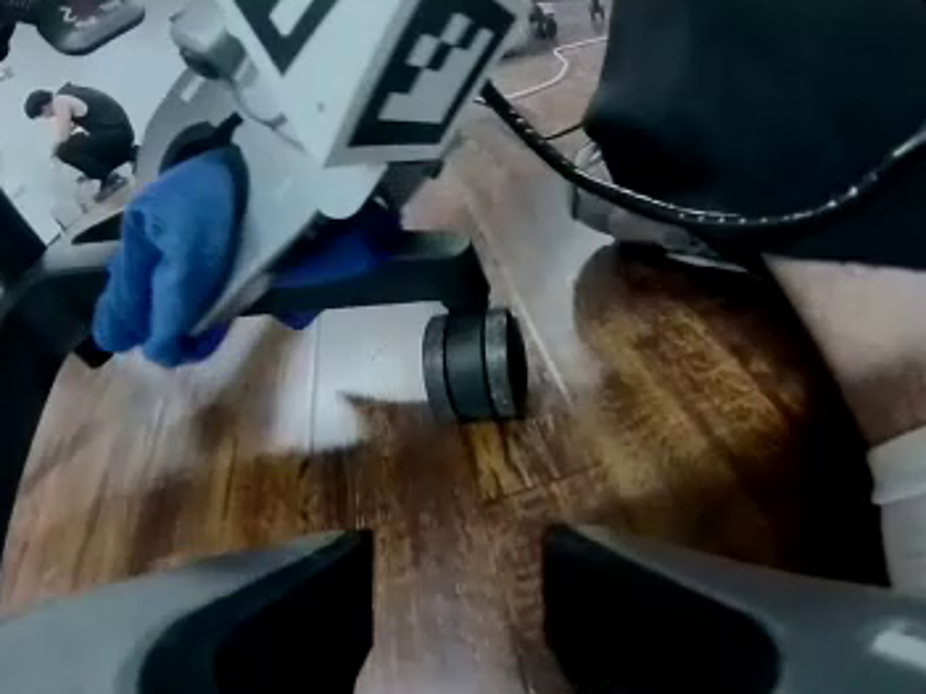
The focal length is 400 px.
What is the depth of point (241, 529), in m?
0.216
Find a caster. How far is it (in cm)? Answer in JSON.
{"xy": [473, 360], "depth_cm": 19.1}
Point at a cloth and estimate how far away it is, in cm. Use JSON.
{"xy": [175, 257], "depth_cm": 11.7}
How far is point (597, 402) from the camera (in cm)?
21.4
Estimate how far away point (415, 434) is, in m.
0.233
